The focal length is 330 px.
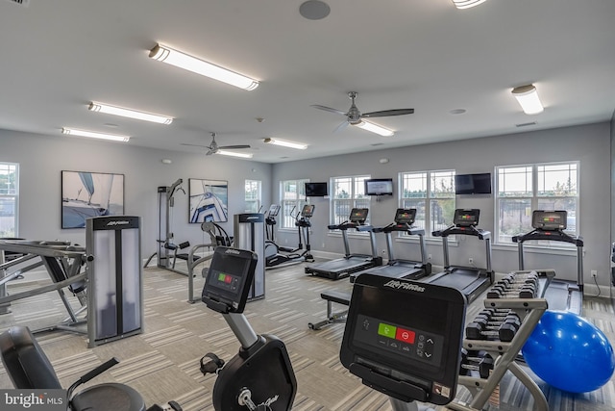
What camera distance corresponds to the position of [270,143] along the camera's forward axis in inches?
283

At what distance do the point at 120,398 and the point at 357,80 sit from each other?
11.0 feet

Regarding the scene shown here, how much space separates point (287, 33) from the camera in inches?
103

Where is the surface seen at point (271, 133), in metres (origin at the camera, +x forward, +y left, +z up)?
(6.20, 0.68, 1.35)

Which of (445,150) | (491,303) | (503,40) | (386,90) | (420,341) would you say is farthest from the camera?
(445,150)

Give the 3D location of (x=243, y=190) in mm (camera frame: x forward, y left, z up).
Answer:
(9609, 1858, 447)

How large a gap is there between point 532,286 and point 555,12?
1956 mm

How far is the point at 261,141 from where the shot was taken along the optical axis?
23.0 feet

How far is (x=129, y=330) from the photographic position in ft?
12.1

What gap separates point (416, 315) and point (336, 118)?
4.51 m

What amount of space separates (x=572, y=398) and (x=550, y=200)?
432 cm

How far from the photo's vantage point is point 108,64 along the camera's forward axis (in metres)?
3.15

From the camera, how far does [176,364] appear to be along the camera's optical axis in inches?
120

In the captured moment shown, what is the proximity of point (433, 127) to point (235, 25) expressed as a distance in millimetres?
4255

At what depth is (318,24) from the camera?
2.48 metres

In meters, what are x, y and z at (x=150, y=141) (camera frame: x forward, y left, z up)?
(7.06, 3.36, 1.35)

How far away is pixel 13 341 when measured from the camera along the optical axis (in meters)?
1.20

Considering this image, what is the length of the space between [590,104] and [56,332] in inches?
285

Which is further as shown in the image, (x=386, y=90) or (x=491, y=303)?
(x=386, y=90)

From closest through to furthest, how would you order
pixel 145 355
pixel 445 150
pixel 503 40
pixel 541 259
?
pixel 503 40
pixel 145 355
pixel 541 259
pixel 445 150

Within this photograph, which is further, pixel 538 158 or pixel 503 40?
pixel 538 158

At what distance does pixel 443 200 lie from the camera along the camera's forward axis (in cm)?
717

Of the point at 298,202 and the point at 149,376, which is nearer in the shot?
the point at 149,376
